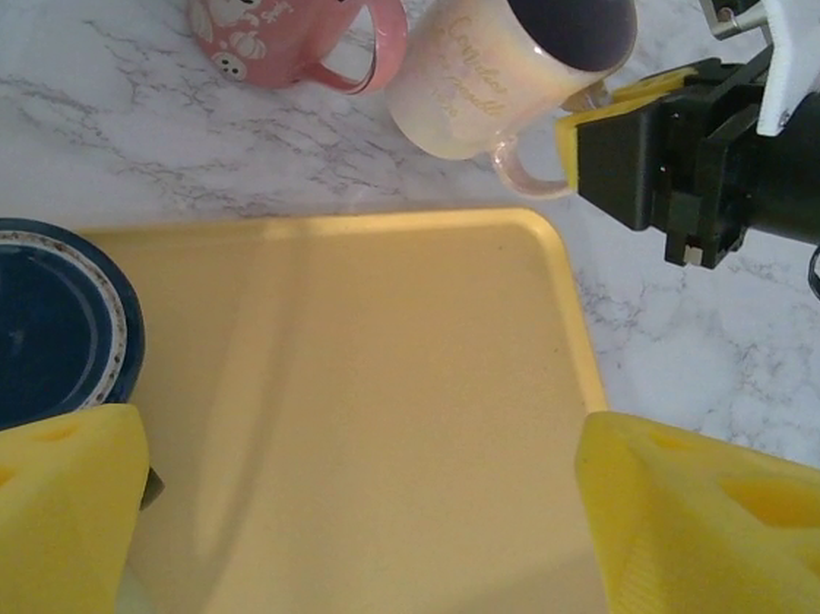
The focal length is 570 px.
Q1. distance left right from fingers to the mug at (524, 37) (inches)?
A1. 2.7 inches to the right or so.

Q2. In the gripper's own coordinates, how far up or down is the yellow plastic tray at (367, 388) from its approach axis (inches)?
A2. The gripper should go 5.6 inches down.

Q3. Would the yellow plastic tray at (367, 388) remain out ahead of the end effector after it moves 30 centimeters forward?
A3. No.

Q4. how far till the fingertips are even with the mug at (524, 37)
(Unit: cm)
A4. About 19.8 centimeters.

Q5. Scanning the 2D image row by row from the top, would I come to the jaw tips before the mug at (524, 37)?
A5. No.

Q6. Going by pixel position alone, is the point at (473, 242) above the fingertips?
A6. Yes.

